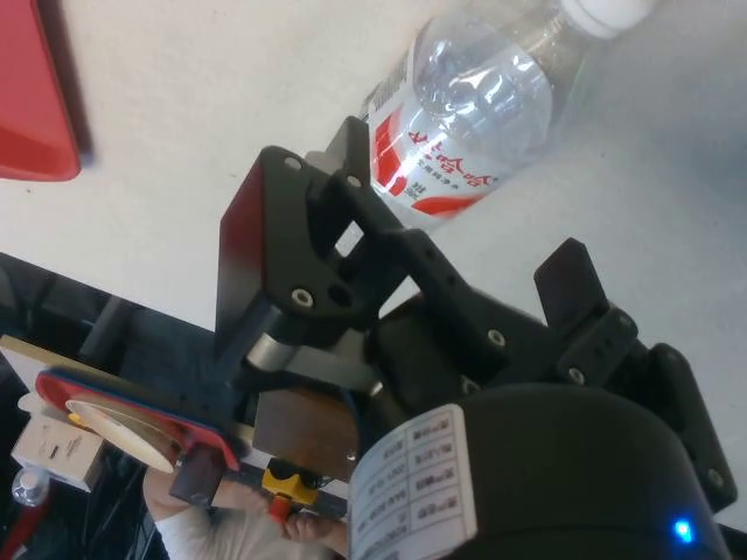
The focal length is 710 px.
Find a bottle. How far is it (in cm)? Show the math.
Position in the image: (479, 111)
Endpoints: (424, 28), (550, 128)
Size in the image = √((550 - 424)² + (128 - 28)²) = 161 px
Physical size ≈ 6.0 cm
Depth = focal length · physical size / size in the image = 710 · 6.0 / 161 = 26.5 cm
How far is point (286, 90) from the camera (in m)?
0.356
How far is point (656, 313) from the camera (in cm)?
42.1
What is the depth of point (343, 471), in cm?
115.3
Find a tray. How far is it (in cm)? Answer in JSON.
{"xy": [36, 99], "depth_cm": 43.2}
